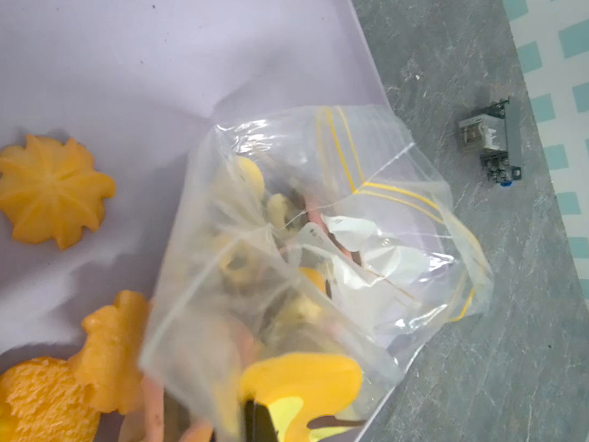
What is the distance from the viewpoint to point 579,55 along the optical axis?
17.80 inches

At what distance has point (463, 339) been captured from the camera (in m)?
0.325

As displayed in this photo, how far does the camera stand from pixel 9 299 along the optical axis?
0.393 ft

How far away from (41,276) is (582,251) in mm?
620

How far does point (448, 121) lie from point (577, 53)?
228 millimetres

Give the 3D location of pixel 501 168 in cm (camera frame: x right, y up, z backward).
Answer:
(18.3, 4.4, -36.2)

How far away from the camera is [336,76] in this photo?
24.2 cm

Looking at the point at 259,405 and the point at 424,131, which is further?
the point at 424,131

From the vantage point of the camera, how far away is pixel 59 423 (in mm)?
121

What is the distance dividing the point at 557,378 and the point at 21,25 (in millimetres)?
550

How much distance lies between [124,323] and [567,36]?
532 mm

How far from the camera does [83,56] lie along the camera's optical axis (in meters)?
0.143

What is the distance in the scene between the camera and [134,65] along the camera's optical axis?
0.516 feet

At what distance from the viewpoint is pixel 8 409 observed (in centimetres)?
10.5

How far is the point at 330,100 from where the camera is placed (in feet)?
0.777

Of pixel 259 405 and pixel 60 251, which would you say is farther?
pixel 60 251

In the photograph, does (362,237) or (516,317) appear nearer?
(362,237)

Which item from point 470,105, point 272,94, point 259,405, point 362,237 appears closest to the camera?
point 259,405

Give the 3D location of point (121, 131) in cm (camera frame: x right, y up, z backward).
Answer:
(-7.8, 3.8, -15.1)

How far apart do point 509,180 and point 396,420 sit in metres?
0.237

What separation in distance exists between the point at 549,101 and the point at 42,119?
543 mm

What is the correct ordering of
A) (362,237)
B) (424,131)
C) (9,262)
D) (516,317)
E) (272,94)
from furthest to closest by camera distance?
(516,317)
(424,131)
(272,94)
(362,237)
(9,262)

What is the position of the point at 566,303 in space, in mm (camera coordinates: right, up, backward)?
(310, -91, -475)
